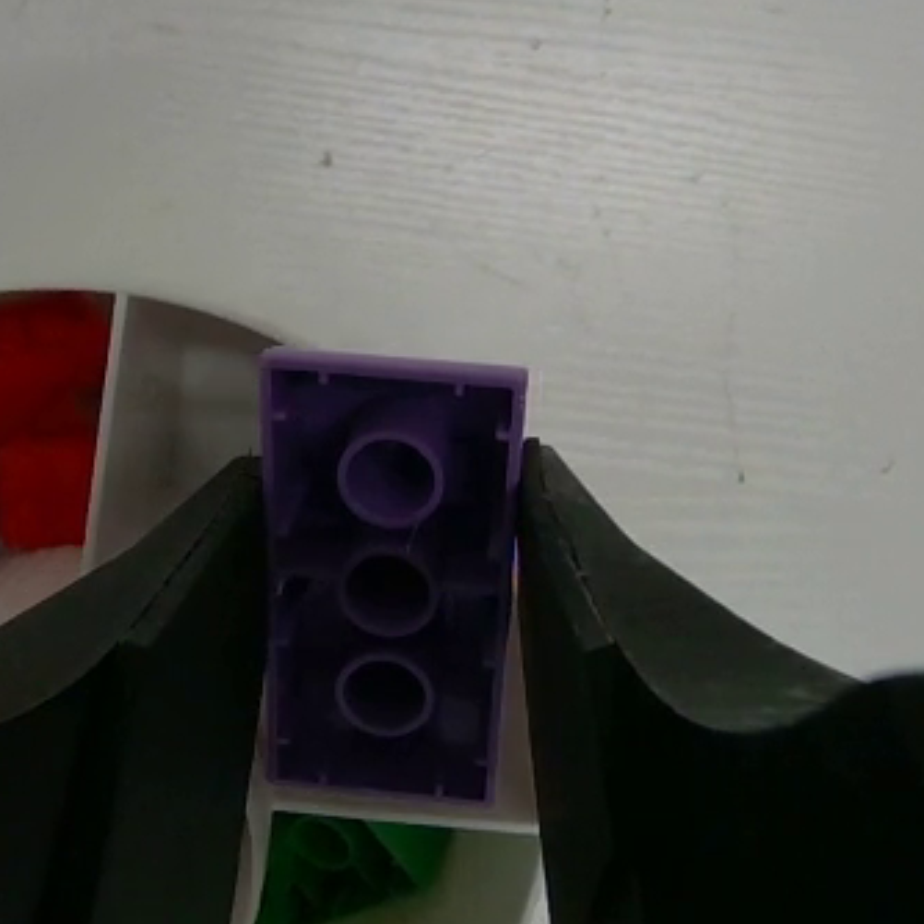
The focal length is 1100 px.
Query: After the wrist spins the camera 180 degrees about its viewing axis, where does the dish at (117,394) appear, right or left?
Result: right
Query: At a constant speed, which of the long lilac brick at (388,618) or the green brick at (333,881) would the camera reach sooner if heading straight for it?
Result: the long lilac brick
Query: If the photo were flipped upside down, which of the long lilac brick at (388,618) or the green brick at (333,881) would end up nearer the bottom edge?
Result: the long lilac brick
